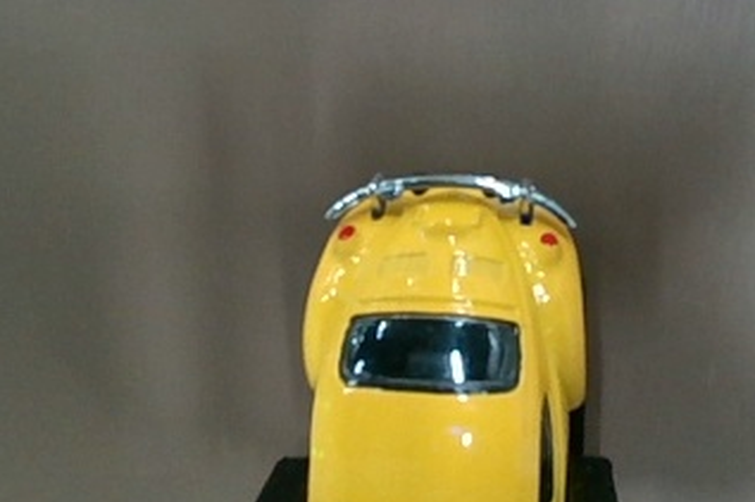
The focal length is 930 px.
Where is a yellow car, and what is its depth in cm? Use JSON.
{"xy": [446, 317], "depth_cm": 12.9}
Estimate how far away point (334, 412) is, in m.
0.130
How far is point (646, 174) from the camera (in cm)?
15.5
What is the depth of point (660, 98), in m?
0.152
